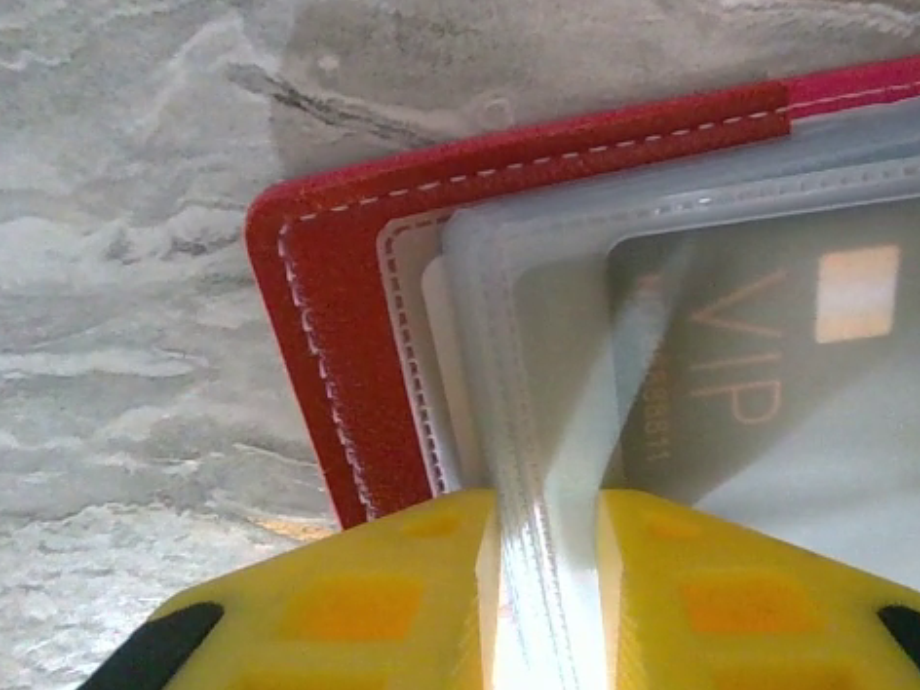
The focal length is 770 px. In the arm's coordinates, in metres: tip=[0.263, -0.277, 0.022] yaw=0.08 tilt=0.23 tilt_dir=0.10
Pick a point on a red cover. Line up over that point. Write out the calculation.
Red cover: pixel (314, 230)
Where the gripper would land: (548, 530)
Error right in the picture ≈ -0.022 m
Error up in the picture ≈ 0.040 m
Picture right, in the arm's axes = (cos(yaw), sin(yaw)) = (cos(0.08), sin(0.08)) = (0.997, 0.080)
Picture up, in the arm's axes = (-sin(yaw), cos(yaw)) = (-0.080, 0.997)
Move = error right * picture right + error up * picture up = -0.022 * (0.997, 0.080) + 0.040 * (-0.080, 0.997) = (-0.025, 0.038) m
Target = tip + move = (0.263, -0.277) + (-0.025, 0.038) = (0.238, -0.239) m
Length of the move = sqrt((-0.025)^2 + 0.038^2) = 0.045 m
Lined up before moving (within 0.02 m)? 0.045 >= 0.02, so no
